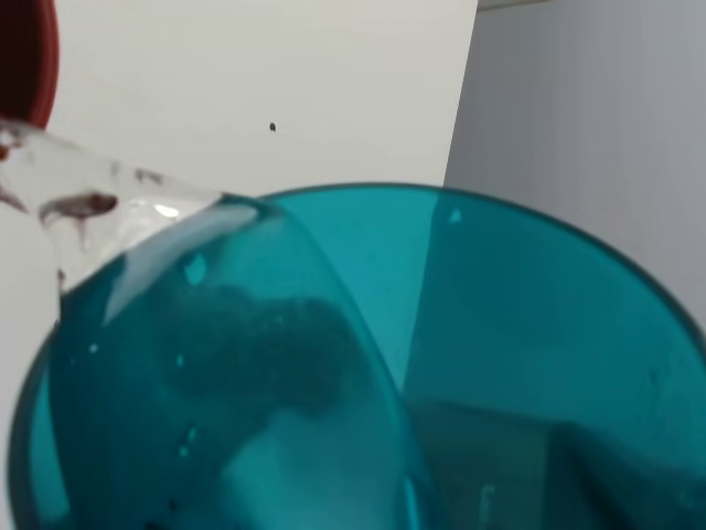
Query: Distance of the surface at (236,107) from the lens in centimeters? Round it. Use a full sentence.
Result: As far as I can tell, the surface at (236,107) is 27 centimetres from the camera.
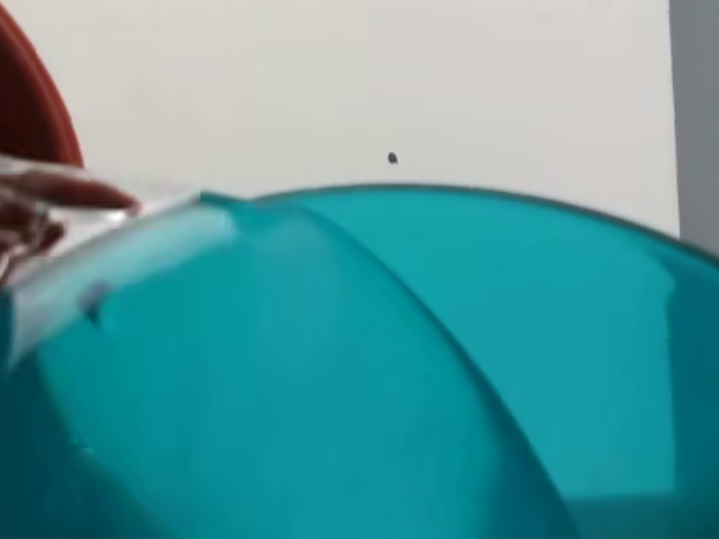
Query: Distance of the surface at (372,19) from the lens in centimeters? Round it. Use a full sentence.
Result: As far as I can tell, the surface at (372,19) is 30 centimetres from the camera.
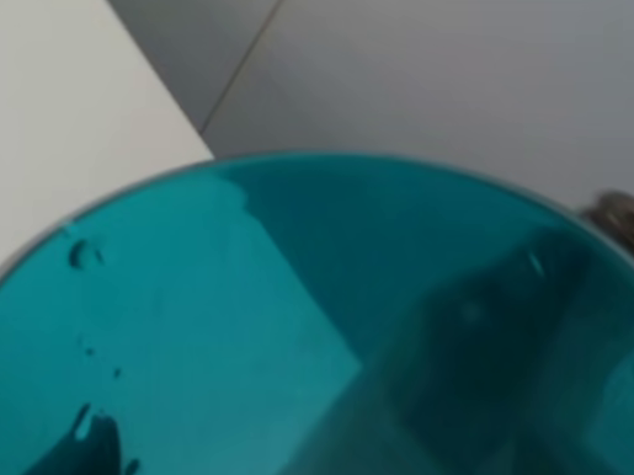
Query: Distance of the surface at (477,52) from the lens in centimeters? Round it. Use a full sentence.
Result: As far as I can tell, the surface at (477,52) is 50 centimetres from the camera.
